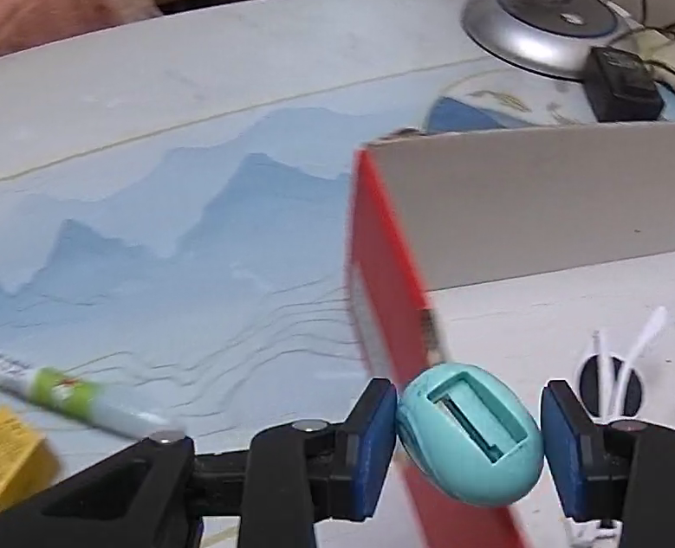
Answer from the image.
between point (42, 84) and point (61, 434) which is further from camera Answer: point (42, 84)
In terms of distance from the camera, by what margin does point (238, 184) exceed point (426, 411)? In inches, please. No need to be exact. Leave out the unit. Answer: 11
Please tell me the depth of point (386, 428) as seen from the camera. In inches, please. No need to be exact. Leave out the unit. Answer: 5
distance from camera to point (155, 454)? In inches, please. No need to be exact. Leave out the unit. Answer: 4
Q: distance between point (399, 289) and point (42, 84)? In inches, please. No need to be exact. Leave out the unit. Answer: 16
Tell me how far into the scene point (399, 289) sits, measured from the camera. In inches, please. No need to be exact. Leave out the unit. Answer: 10
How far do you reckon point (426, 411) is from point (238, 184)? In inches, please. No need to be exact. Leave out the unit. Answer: 12
